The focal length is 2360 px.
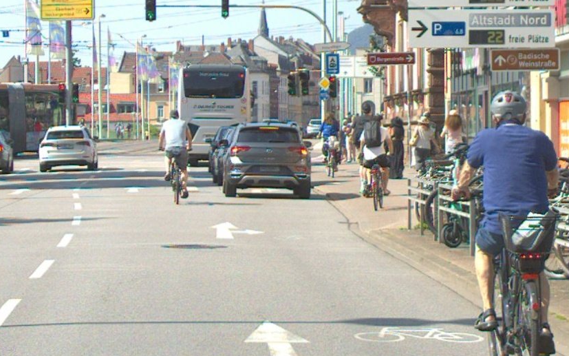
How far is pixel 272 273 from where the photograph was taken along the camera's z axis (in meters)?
24.2

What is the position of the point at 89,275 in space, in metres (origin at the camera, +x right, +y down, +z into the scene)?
(-1.98, 0.99, 23.92)

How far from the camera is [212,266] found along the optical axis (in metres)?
25.1

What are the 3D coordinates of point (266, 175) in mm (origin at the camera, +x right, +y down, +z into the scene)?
(-378, -51, 48999)

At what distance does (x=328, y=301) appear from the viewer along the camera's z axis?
20836 mm

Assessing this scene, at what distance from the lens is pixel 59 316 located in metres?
19.6

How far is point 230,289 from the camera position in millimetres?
22033

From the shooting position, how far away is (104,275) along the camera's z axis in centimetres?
2388

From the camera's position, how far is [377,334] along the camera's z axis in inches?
696

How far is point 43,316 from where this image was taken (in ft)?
63.4

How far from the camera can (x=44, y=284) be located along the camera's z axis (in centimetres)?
2305
